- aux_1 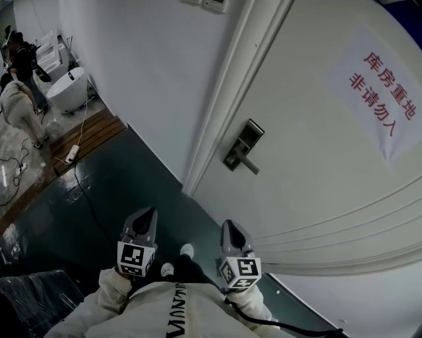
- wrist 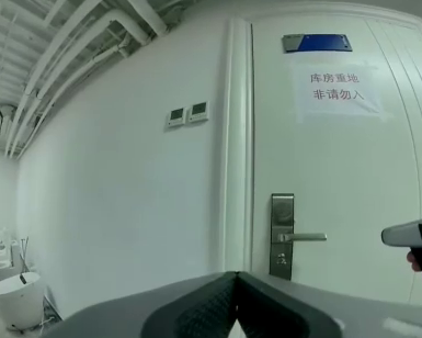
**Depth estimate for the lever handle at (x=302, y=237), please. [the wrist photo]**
37 centimeters

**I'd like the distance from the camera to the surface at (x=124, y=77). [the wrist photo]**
107 centimeters

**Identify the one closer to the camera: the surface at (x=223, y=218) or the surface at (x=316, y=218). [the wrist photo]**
The surface at (x=316, y=218)

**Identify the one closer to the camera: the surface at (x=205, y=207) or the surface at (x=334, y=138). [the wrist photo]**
The surface at (x=334, y=138)

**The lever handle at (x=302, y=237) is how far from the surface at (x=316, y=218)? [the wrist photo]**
8 centimeters

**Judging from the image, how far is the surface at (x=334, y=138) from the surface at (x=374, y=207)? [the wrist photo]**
25 centimeters

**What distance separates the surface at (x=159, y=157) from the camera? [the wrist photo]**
73 centimeters

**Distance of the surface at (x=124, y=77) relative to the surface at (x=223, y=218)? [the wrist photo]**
117 centimeters

